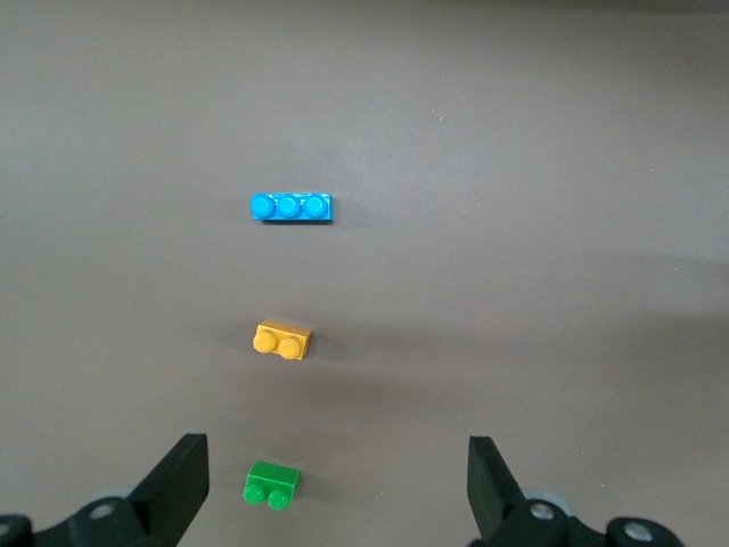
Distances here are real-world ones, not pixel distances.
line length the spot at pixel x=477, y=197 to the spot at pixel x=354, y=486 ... 0.422 m
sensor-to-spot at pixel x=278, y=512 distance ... 0.612 m
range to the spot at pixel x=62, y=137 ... 0.568 m
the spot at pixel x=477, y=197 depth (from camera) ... 0.565 m
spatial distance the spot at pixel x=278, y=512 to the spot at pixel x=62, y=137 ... 0.579 m
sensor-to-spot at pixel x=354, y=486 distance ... 0.605 m
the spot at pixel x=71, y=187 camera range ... 0.574 m
